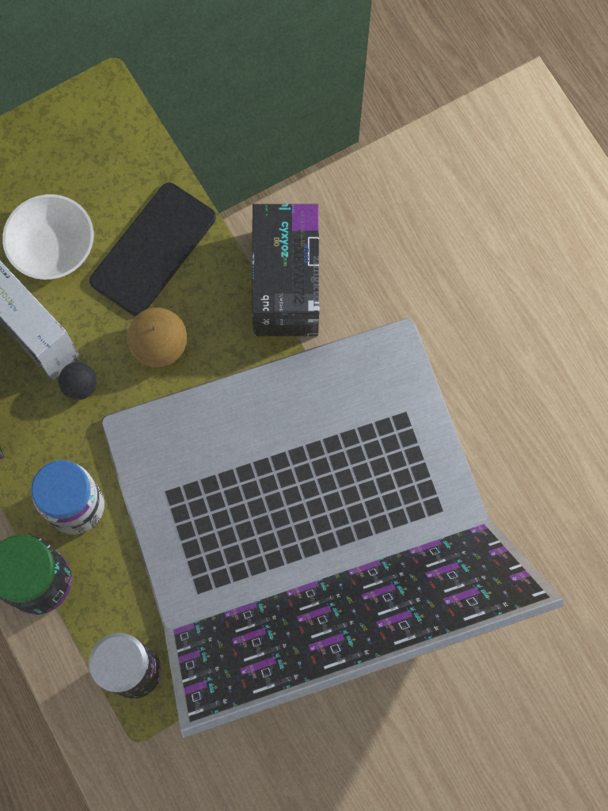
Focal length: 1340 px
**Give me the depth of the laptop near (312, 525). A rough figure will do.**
~1.4 meters

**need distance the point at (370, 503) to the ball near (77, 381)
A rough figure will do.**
~0.3 meters

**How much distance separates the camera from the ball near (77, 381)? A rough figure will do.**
~1.4 meters

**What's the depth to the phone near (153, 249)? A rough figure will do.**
~1.4 meters

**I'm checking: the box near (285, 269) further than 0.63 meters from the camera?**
yes

